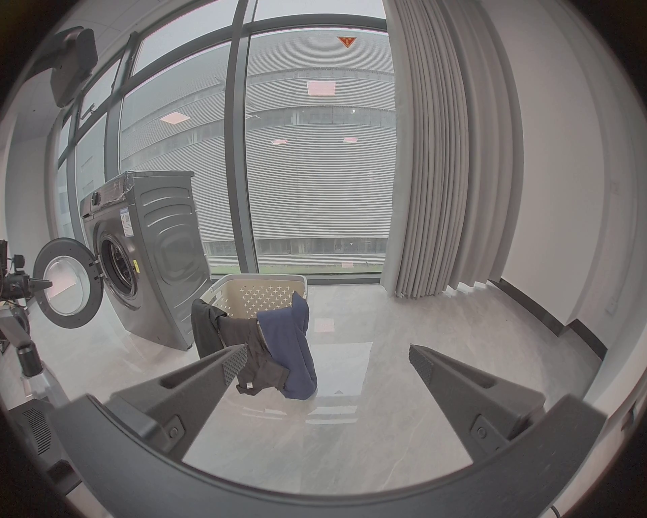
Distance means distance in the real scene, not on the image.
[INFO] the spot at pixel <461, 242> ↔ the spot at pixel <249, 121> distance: 1652 mm.
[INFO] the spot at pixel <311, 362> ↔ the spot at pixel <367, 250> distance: 957 mm.
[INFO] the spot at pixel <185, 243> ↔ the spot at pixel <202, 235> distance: 631 mm.
